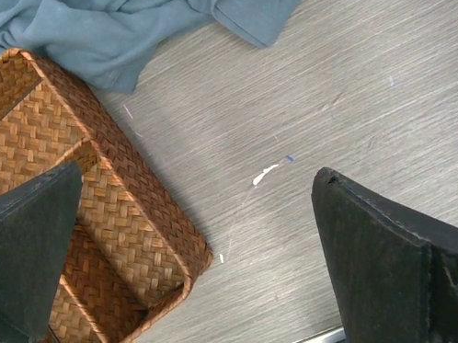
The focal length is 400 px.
[INFO] approach-axis distance from fingertips to the woven basket seen at <29, 121>: 19.6 centimeters.
[INFO] the woven basket seen at <29, 121> sideways correction: Left: 18.1 centimeters.
